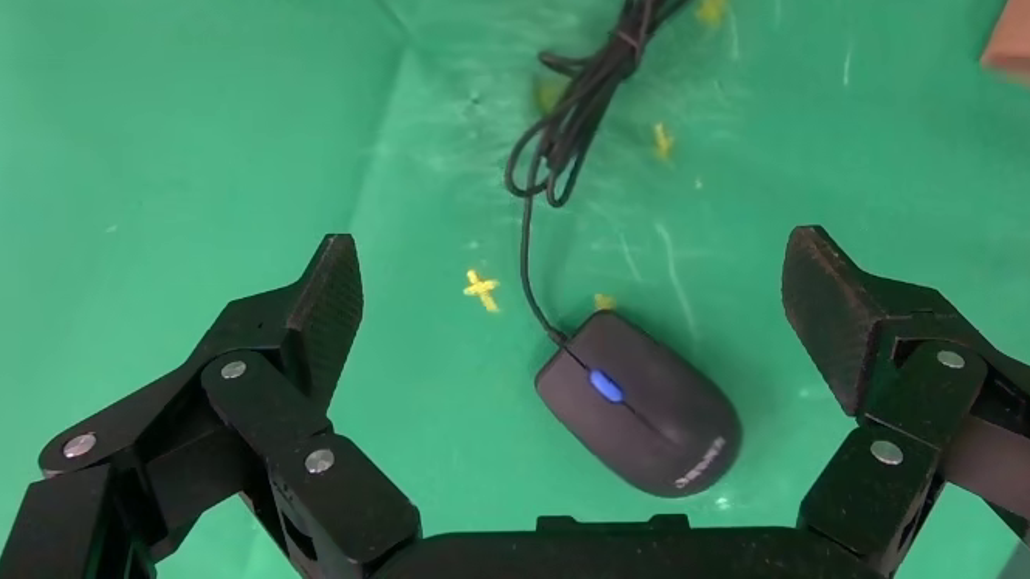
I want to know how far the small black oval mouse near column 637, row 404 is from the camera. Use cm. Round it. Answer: 30 cm
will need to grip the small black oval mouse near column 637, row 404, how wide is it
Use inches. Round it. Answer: 2 in
